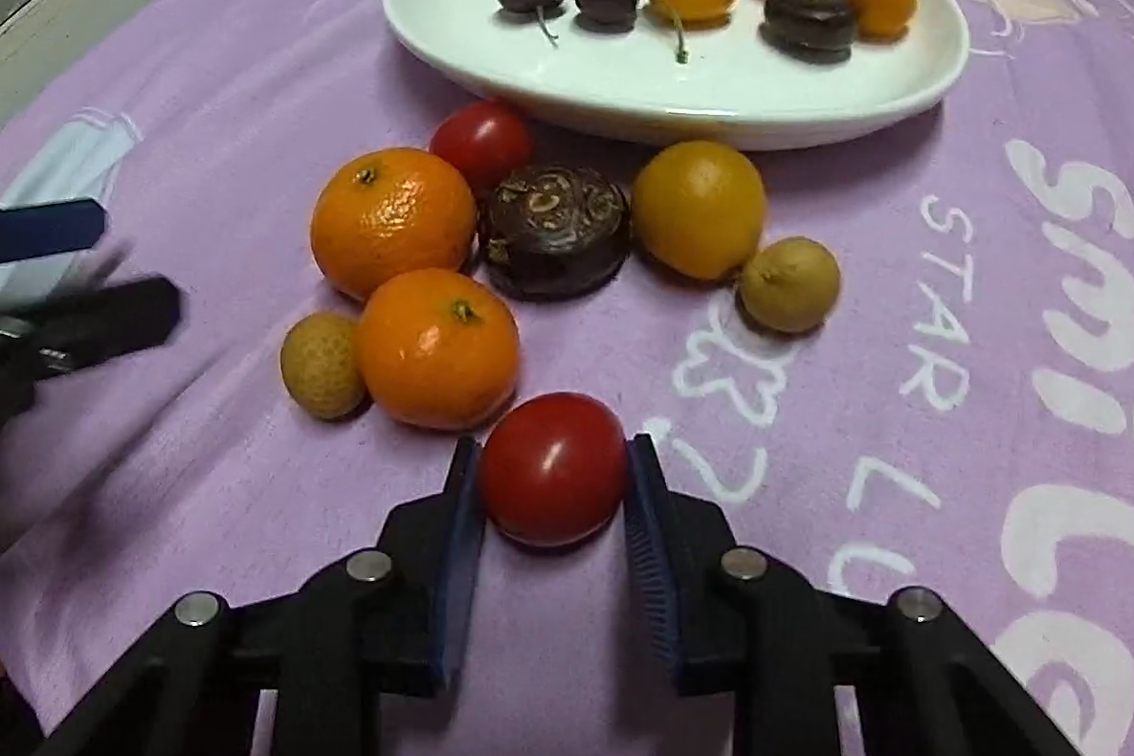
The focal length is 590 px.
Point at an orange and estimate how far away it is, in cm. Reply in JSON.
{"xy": [399, 209], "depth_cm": 13.9}
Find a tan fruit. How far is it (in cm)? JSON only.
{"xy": [319, 368], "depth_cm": 12.9}
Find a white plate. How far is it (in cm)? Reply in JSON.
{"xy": [744, 93], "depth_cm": 19.6}
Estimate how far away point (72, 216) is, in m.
0.150
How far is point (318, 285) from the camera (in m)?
0.163
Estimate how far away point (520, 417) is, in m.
0.111
